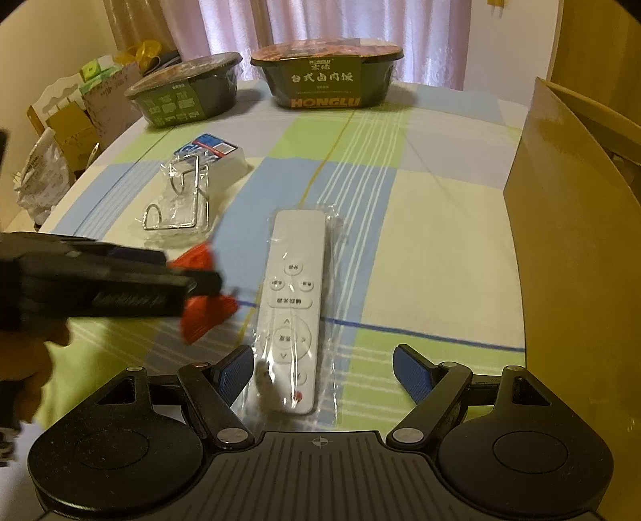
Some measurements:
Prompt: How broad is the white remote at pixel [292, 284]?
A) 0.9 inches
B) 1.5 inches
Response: B)

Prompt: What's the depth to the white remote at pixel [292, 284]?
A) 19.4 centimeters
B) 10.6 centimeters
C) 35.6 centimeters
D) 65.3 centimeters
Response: A)

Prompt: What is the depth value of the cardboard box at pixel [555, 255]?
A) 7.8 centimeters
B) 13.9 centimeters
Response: B)

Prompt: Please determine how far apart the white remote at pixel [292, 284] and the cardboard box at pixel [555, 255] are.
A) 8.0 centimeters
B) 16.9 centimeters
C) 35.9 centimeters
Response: B)

